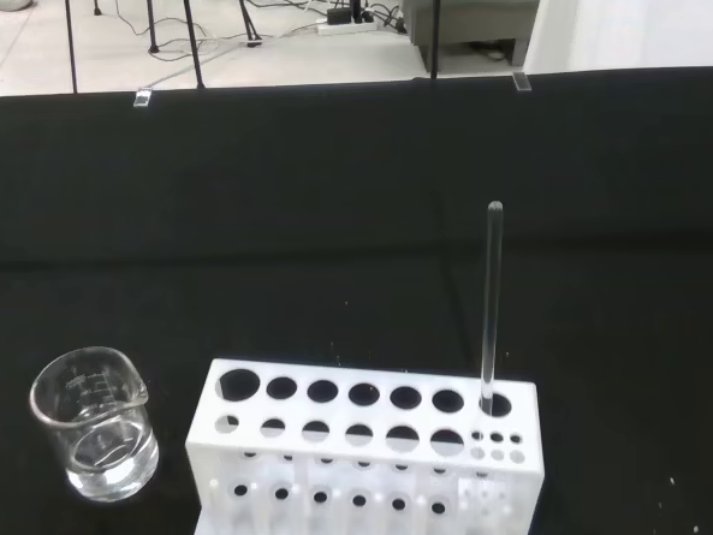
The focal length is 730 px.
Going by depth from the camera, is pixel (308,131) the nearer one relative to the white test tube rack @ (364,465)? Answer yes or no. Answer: no
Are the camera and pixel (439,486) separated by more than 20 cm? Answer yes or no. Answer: yes
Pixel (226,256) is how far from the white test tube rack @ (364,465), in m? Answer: The distance separating the white test tube rack @ (364,465) and pixel (226,256) is roughly 0.323 m.
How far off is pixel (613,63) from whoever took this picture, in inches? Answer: The estimated depth of pixel (613,63) from the camera is 60.5 in.
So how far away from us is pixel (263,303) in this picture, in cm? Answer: From the viewpoint of this photo, pixel (263,303) is 69.0 cm away.
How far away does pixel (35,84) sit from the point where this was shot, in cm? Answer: From where the picture was taken, pixel (35,84) is about 265.4 cm away.
